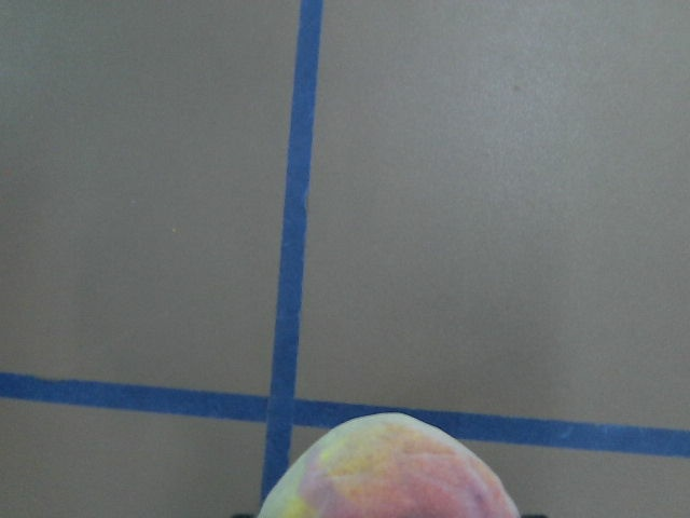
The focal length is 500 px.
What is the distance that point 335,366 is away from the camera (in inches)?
7.76

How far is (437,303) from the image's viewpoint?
200mm

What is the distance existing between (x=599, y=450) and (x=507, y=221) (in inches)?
3.70

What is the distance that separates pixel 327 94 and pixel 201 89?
5.6cm

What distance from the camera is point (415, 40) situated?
22.0 centimetres

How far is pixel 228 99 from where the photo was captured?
0.219 meters

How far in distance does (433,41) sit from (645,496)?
201mm

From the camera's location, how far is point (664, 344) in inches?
7.58

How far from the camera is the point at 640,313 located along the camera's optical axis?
0.640 ft

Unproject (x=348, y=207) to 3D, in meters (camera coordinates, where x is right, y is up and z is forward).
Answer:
(0.001, 0.021, 0.208)

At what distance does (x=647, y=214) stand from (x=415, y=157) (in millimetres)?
97

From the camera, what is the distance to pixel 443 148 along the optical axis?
0.211m

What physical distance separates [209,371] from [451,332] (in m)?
0.098

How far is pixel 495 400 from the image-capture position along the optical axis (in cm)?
19.2

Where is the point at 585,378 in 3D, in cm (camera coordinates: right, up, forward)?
(9.3, -4.7, 19.2)

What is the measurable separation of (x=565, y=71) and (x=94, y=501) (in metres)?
0.261

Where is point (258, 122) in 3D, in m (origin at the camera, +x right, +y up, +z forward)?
(-0.038, 0.059, 0.217)

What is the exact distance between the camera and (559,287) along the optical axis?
0.651 ft
